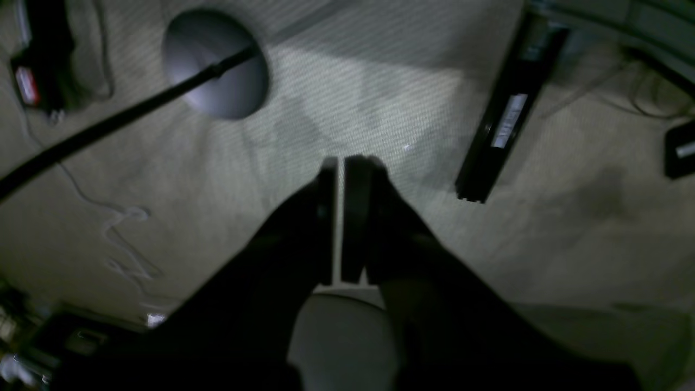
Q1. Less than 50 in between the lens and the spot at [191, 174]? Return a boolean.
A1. true

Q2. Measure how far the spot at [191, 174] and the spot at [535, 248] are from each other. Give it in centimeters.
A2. about 89.2 cm

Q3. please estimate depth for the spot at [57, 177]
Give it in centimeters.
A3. about 89.9 cm

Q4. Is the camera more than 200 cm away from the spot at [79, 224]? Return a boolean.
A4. false

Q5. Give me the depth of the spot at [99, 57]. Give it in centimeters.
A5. about 63.4 cm

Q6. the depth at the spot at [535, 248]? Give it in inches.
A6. about 27.9 in

